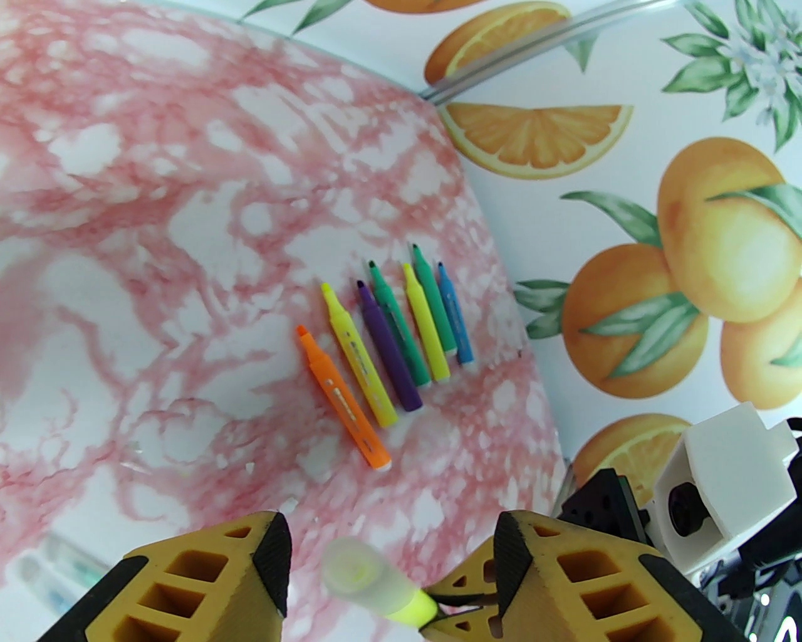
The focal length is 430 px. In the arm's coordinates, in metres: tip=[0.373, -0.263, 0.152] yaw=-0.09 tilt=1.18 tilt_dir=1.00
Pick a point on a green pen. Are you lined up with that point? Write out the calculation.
Green pen: at (383, 293)
Spot straight below the gripper: (154, 504)
Gap right in the picture ≈ 0.165 m
Gap up in the picture ≈ 0.193 m
Picture right, in the arm's axes = (cos(yaw), sin(yaw)) = (cos(-0.09), sin(-0.09)) = (0.996, -0.090)
Picture up, in the arm's axes = (-sin(yaw), cos(yaw)) = (0.090, 0.996)
Move = gap right · picture right + gap up · picture up = 0.165 · (0.996, -0.090) + 0.193 · (0.090, 0.996) = (0.182, 0.177) m
Target = tip + move = (0.373, -0.263) + (0.182, 0.177) = (0.555, -0.086) m
Length of the move = √(0.182² + 0.177²) = 0.254 m
Lined up (within 0.02 m)? 0.254 ≥ 0.02, so no
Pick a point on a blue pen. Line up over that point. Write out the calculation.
Blue pen: at (447, 288)
Spot straight below the gripper: (154, 504)
Gap right in the picture ≈ 0.269 m
Gap up in the picture ≈ 0.245 m
Picture right, in the arm's axes = (cos(yaw), sin(yaw)) = (cos(-0.09), sin(-0.09)) = (0.996, -0.090)
Picture up, in the arm's axes = (-sin(yaw), cos(yaw)) = (0.090, 0.996)
Move = gap right · picture right + gap up · picture up = 0.269 · (0.996, -0.090) + 0.245 · (0.090, 0.996) = (0.290, 0.220) m
Target = tip + move = (0.373, -0.263) + (0.290, 0.220) = (0.663, -0.043) m
Length of the move = √(0.290² + 0.220²) = 0.364 m
Lined up before moving (within 0.02 m)? 0.364 ≥ 0.02, so no
